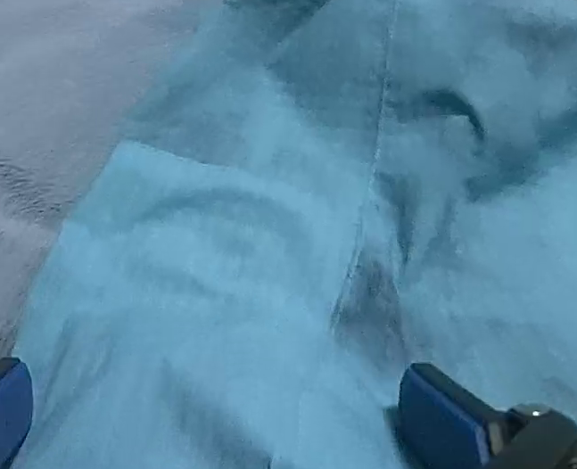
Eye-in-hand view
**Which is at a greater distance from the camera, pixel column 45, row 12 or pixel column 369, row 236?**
pixel column 45, row 12

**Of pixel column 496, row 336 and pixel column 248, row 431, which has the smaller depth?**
pixel column 248, row 431

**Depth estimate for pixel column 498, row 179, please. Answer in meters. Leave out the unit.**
0.257

